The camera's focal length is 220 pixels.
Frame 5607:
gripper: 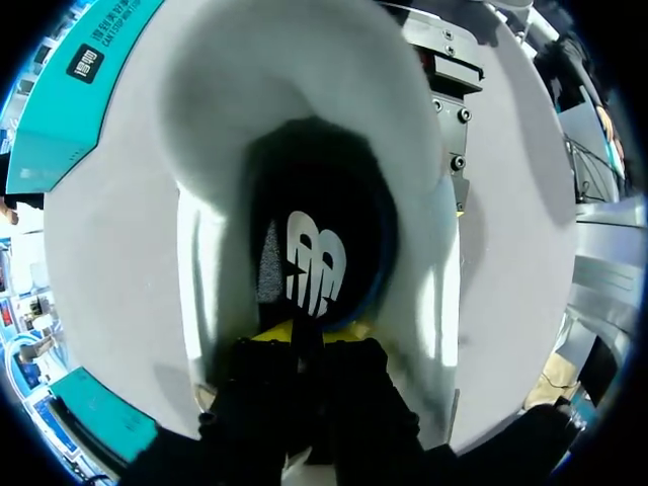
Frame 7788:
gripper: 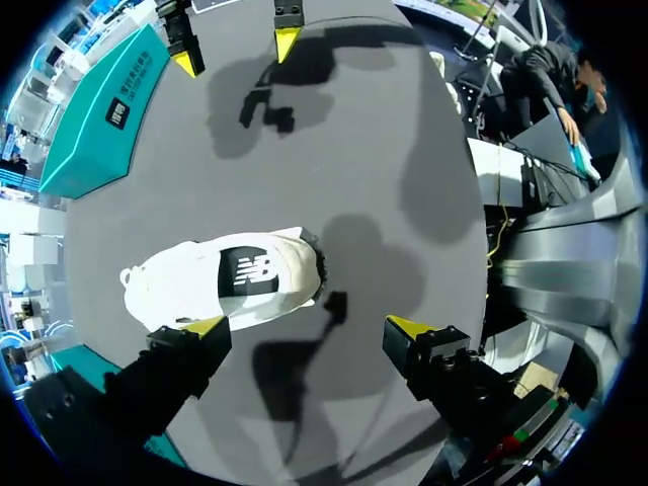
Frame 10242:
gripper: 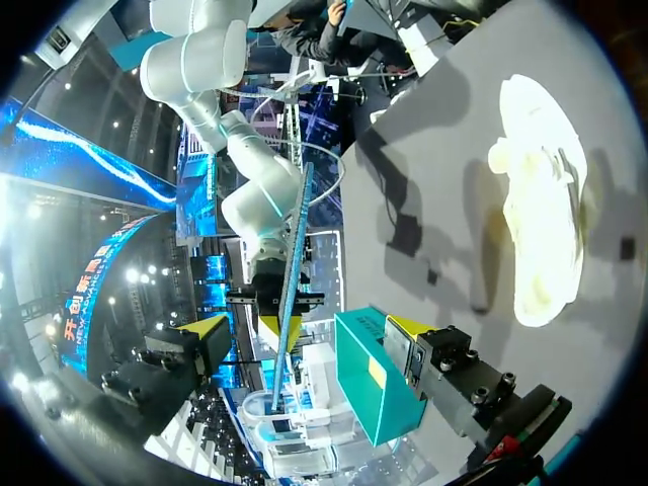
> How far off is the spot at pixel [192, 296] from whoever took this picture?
581.1 centimetres
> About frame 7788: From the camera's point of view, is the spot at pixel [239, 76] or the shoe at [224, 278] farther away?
The spot at pixel [239, 76]
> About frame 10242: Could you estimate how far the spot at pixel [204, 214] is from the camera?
220.1 centimetres
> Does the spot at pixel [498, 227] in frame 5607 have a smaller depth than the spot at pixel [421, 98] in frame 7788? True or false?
True
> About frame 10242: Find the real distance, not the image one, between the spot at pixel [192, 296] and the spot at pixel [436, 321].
701.6 centimetres
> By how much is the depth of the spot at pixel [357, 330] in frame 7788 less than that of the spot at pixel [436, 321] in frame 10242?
14.2 centimetres
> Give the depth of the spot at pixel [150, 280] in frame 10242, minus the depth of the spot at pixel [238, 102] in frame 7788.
422.0 centimetres
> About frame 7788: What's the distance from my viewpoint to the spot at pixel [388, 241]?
25.7 centimetres
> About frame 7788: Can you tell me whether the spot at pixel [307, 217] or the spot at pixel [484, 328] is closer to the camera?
The spot at pixel [307, 217]
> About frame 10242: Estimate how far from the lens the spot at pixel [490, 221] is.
25.6 centimetres
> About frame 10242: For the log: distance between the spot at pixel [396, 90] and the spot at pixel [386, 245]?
164.0 centimetres
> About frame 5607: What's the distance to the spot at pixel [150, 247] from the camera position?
14.1 centimetres
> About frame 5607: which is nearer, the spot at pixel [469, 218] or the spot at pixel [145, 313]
The spot at pixel [469, 218]
